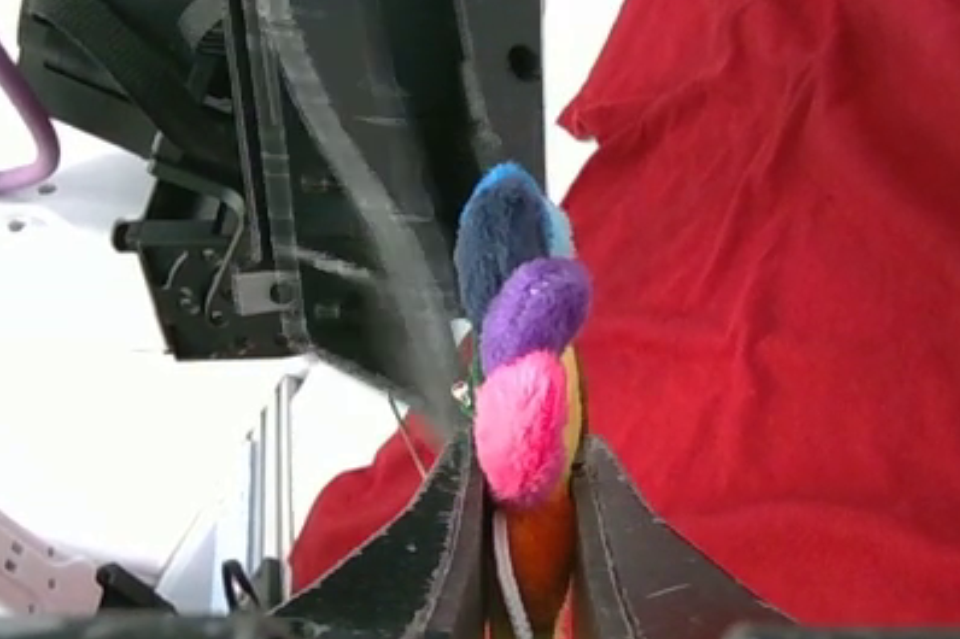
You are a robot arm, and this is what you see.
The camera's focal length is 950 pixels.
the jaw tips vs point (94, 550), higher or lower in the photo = Higher.
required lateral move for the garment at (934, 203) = Right.
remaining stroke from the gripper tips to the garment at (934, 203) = 14.0 cm.
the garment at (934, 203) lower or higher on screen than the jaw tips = Higher.
